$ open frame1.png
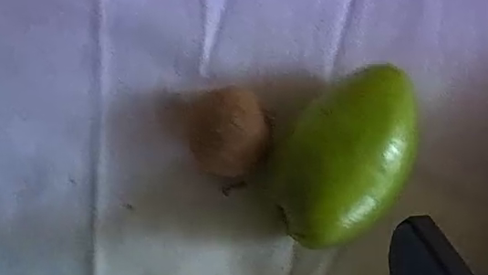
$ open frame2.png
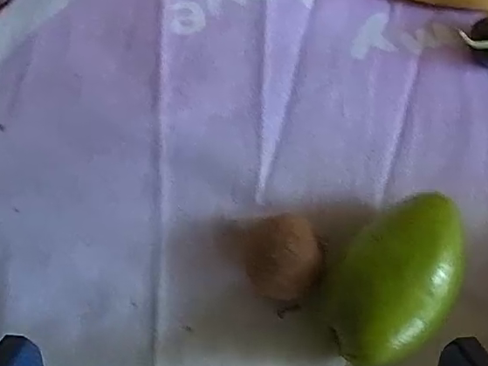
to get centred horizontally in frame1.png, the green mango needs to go left.
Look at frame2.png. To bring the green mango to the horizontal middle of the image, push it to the left.
